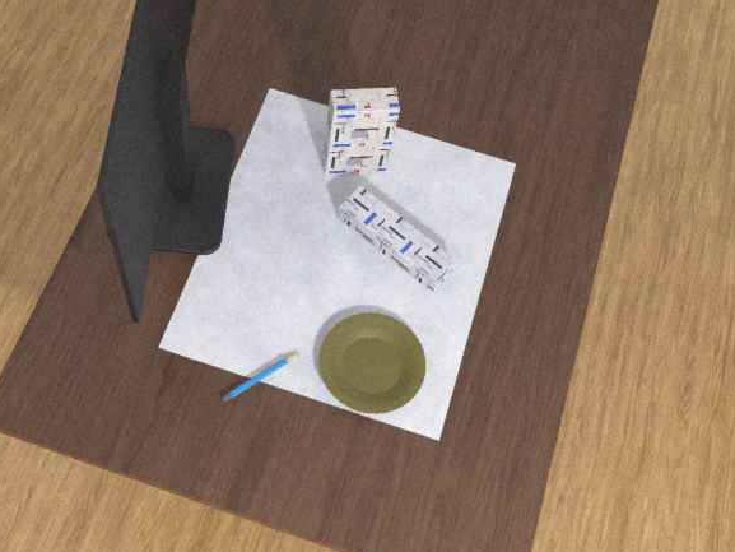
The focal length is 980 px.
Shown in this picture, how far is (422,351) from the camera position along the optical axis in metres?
1.400

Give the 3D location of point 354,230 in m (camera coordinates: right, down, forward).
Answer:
(-0.019, -0.070, 1.487)

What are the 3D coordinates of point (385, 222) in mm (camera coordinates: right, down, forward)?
(26, -79, 1459)

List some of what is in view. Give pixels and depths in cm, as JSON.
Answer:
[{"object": "plate", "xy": [372, 362], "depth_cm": 139.6}, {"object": "box", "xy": [359, 130], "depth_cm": 142.4}, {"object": "monitor", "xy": [158, 140], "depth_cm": 127.2}]

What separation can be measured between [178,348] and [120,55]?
132.3 cm

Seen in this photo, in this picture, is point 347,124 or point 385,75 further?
point 385,75

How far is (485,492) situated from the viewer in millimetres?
1337

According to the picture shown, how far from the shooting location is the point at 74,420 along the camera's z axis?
131.6 centimetres

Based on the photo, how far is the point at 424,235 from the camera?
1457mm

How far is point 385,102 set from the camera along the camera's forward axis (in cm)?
139.2

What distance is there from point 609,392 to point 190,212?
115.4 cm

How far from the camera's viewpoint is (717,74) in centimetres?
264.0

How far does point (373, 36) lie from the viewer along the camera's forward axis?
5.436ft

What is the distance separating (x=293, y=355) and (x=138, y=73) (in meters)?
0.479

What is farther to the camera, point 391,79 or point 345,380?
point 391,79

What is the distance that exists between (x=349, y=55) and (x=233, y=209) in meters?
0.352

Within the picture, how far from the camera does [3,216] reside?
2.233 m

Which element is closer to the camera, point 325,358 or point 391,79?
point 325,358
